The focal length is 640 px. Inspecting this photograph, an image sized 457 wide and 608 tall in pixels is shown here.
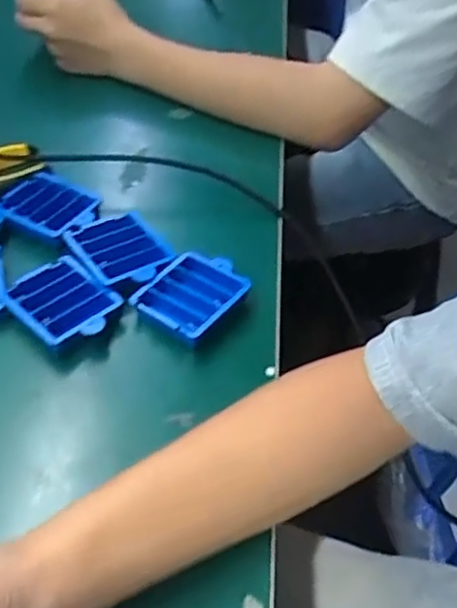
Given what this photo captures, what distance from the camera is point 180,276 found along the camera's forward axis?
492mm

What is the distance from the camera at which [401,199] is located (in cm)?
82.6

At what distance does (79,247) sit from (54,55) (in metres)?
0.29

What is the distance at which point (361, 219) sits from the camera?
81.4 centimetres

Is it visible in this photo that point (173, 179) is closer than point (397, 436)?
No

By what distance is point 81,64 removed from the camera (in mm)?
687

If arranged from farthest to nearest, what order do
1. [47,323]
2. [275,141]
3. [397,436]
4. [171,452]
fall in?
[275,141] > [47,323] > [397,436] > [171,452]

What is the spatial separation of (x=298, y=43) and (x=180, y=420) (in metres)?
0.81

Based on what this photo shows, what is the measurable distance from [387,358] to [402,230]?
513 mm

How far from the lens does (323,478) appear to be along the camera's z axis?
0.37 meters

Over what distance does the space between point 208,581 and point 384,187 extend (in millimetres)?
593

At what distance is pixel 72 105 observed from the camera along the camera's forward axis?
672 mm

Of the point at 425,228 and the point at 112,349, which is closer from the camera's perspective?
the point at 112,349

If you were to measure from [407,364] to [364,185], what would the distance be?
49.0 cm

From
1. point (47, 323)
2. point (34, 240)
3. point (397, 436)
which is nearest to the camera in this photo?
point (397, 436)

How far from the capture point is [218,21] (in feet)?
3.12

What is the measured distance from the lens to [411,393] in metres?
0.36

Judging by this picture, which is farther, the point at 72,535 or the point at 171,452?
the point at 171,452

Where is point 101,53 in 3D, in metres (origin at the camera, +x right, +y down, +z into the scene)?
(-0.131, -0.257, 0.673)

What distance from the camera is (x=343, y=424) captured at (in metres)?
0.37

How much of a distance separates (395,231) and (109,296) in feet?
1.62

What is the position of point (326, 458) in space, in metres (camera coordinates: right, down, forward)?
(0.056, 0.089, 0.367)

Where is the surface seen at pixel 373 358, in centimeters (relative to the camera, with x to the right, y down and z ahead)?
(8.6, 3.3, 38.3)
